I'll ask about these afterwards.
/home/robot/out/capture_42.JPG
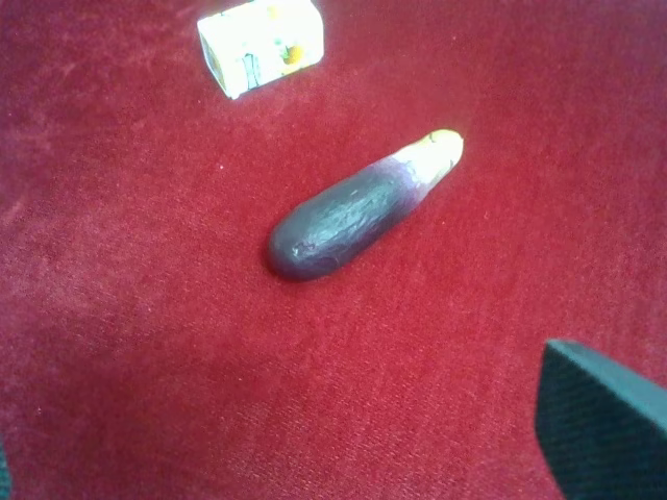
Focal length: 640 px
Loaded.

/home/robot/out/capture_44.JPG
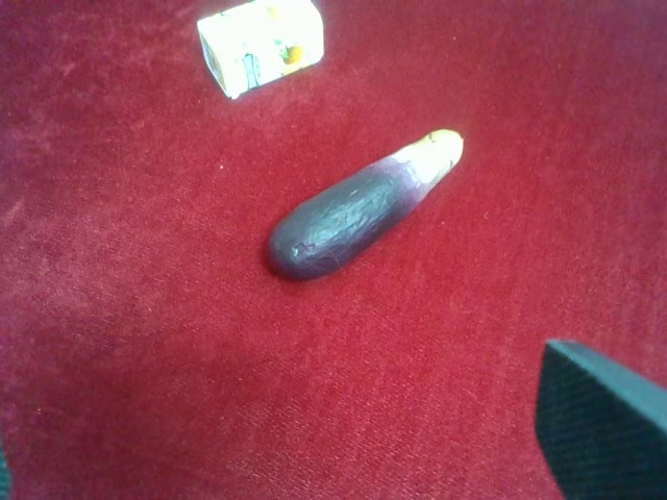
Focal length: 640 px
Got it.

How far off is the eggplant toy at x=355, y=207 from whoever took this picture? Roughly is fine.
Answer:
37 cm or so.
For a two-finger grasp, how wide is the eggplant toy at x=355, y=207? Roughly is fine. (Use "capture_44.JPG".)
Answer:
4 cm wide.
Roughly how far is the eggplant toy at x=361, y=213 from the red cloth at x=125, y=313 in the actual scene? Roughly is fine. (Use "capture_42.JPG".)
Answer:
About 15 cm.
